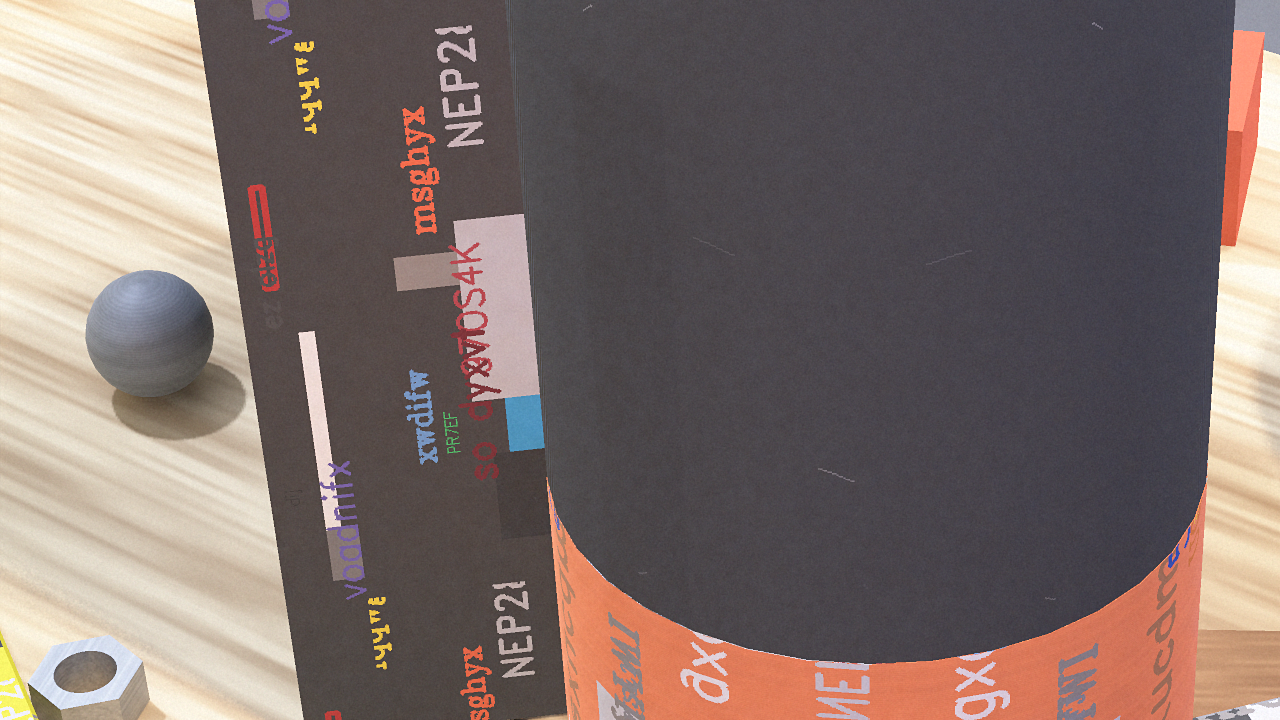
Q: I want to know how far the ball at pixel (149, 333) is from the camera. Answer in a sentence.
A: The range from the camera to the ball at pixel (149, 333) is 70.4 centimetres.
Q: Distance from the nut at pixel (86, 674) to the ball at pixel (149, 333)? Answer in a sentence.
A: The actual distance between the ball at pixel (149, 333) and the nut at pixel (86, 674) is close to 9.1 centimetres.
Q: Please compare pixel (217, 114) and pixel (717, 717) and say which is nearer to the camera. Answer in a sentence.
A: Measured from the camera, the closer of pixel (217, 114) and pixel (717, 717) is pixel (717, 717).
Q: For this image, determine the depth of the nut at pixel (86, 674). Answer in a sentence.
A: The camera depth at the nut at pixel (86, 674) is 64.2 centimetres.
